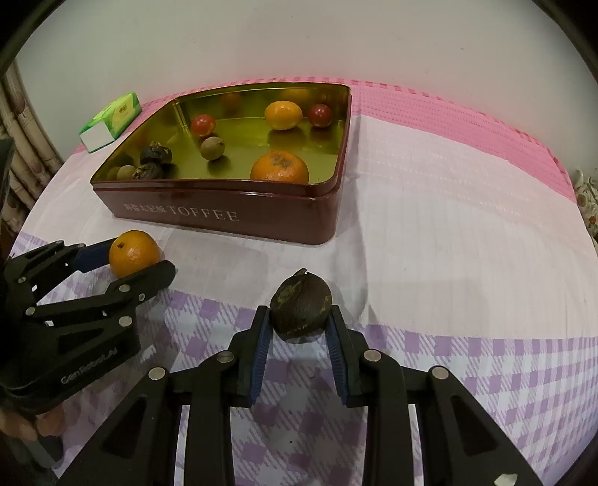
[request] How distant is the dark wrinkled fruit at <301, 308> from the surface at <357, 220> (m)? Leave out the unit.
[reply] 0.081
[request] is the dark wrinkled fruit at <301, 308> behind the surface at <451, 260> depth-wise
[reply] no
[request] What's the camera depth reading for the surface at <419, 405> (m)? Leave out the unit.
[reply] 0.063
[request] Would you say the surface at <255, 335> sits under 0.04 metres away from the camera?
[reply] no
[request] Estimate depth: the surface at <357, 220>. I need it in m. Leave out the unit.
[reply] 0.156
[request] Identify whichever of the surface at <375, 196> and the surface at <263, 449> lies farther from the camera.
[reply] surface at <375, 196>
[request] The surface at <263, 449> from the surface at <210, 102>, distance (m)? Leave out the unit.
[reply] 0.348
[request] Give me the depth of the surface at <210, 102>. I need it in m. Leave out the unit.
[reply] 0.236
